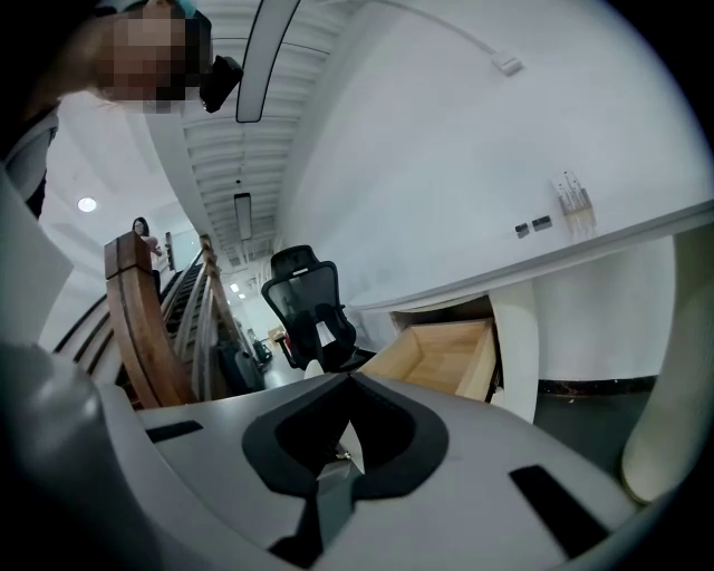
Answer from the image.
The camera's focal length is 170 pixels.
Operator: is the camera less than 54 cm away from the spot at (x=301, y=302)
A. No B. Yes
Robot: A
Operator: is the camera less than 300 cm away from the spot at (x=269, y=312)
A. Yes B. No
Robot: B
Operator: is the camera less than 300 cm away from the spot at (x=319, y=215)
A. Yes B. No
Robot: A
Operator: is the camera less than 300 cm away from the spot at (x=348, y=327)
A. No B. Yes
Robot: B
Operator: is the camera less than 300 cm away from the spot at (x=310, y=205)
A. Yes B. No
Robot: A
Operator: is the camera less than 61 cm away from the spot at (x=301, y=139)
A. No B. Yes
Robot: A
